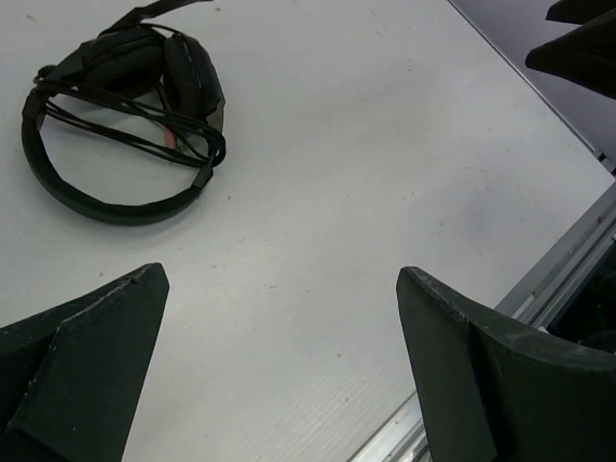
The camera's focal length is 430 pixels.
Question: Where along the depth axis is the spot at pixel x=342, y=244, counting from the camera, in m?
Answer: roughly 0.439 m

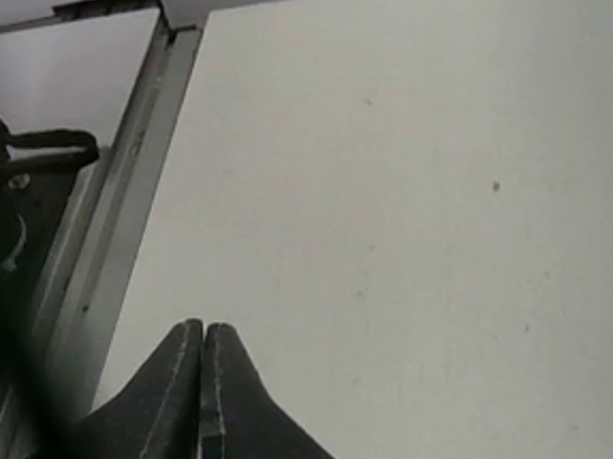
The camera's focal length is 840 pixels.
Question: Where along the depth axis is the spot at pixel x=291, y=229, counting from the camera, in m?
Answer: roughly 0.482 m

